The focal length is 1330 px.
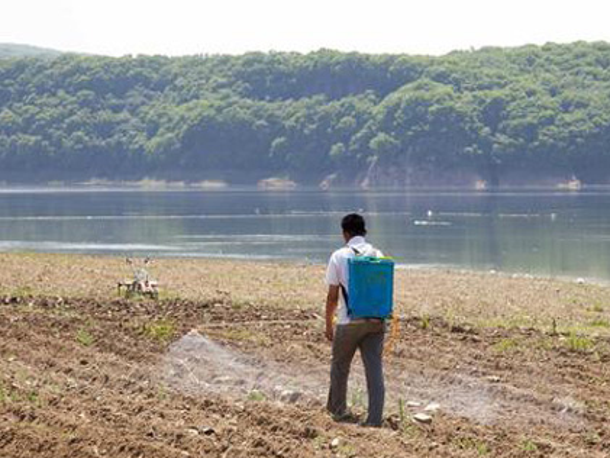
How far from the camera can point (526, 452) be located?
37.6 ft

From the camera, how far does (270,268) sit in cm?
4443

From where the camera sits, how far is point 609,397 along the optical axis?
14.9 meters

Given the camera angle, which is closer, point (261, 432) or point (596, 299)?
point (261, 432)

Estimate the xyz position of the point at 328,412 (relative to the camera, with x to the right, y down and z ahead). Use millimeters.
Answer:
(230, 1825, 13255)

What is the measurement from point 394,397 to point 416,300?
16506mm

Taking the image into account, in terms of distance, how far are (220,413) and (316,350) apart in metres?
4.80

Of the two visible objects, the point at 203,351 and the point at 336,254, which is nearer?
the point at 336,254

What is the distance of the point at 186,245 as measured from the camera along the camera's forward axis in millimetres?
66629

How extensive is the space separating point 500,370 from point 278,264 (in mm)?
33785

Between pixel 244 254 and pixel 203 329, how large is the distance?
136 feet

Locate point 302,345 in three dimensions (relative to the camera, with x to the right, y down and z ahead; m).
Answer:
(-0.04, 1.55, 17.73)

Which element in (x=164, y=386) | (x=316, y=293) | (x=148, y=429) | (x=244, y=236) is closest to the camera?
(x=148, y=429)

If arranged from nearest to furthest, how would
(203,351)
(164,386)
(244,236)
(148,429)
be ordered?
(148,429)
(164,386)
(203,351)
(244,236)

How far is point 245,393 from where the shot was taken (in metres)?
14.5

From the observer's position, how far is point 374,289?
12.6 metres

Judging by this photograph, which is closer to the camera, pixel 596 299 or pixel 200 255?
pixel 596 299

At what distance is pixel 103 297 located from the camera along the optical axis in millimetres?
24305

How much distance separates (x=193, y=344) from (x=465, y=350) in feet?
12.2

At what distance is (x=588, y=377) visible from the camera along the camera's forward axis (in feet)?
53.4

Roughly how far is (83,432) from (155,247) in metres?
55.0

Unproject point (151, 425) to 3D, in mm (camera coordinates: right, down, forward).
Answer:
(-1324, 1693, 11531)

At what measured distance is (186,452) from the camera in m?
10.5
